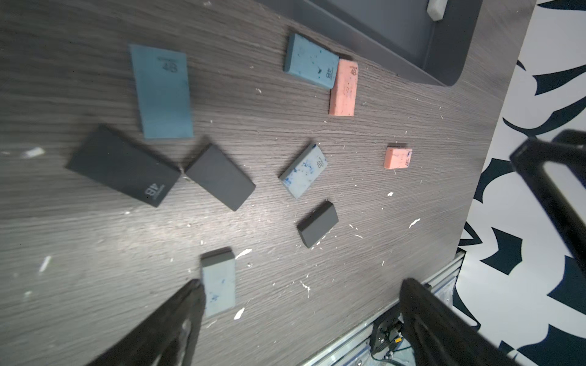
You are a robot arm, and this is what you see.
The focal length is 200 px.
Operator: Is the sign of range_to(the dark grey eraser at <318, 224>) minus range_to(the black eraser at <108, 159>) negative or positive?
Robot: Positive.
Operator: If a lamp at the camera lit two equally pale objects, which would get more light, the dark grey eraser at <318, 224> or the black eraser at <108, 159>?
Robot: The black eraser.
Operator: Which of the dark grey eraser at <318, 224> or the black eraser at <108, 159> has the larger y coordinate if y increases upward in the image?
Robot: The black eraser.
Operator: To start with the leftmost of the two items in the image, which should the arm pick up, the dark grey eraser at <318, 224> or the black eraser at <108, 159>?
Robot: The black eraser.
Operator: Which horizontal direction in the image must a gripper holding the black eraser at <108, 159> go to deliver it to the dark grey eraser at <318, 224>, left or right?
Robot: Right.
